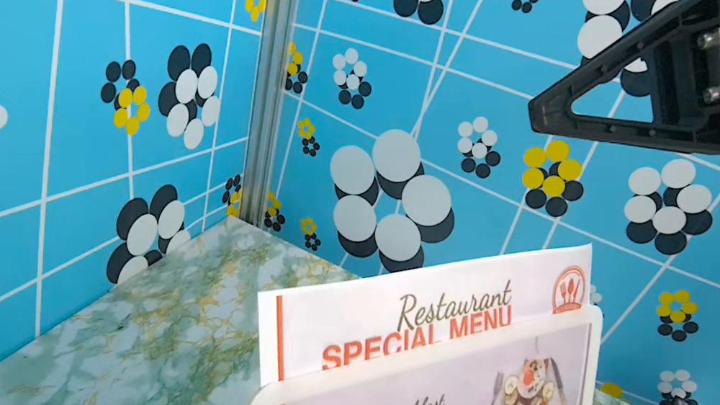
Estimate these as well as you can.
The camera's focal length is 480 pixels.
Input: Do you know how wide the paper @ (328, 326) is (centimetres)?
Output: Roughly 3.3 cm.
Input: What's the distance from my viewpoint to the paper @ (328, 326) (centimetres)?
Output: Roughly 19.0 cm.
